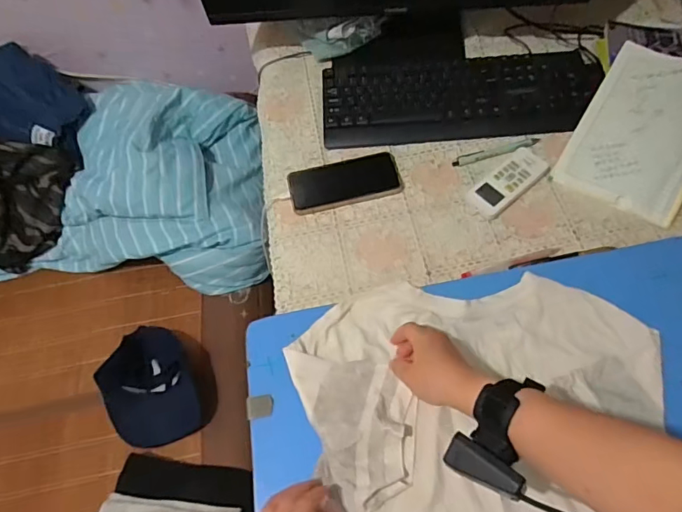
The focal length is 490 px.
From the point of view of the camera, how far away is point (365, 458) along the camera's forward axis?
20.46 inches

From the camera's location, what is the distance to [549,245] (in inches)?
25.99

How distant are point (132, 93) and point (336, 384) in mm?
924

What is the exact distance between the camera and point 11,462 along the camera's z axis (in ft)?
3.260

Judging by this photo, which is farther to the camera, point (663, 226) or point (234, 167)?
point (234, 167)

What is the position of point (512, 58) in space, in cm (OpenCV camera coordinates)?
(28.9, -33.2, 79.9)

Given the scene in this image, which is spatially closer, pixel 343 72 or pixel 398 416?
pixel 398 416

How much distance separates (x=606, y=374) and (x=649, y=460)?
248 mm

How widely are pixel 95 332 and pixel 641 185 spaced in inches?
41.66

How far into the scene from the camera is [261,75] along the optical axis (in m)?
0.926

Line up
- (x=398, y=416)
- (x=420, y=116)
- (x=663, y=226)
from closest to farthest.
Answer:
(x=398, y=416), (x=663, y=226), (x=420, y=116)

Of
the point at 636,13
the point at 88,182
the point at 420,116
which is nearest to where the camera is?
the point at 420,116

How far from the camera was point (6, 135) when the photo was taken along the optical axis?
1.083 metres

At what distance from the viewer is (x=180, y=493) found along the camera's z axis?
0.846m

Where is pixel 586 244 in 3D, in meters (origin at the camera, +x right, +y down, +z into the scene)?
(0.343, -0.016, 0.653)

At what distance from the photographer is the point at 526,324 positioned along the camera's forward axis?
0.580 meters

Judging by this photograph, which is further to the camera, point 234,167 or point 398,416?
point 234,167

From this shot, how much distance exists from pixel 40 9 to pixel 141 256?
1.985 ft

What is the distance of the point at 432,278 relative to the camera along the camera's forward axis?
0.656 m

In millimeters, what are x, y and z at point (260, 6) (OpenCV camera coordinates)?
(-136, -428, 855)

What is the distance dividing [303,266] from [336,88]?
320mm

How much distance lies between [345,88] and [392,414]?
0.529 metres

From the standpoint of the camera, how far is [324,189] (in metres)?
0.747
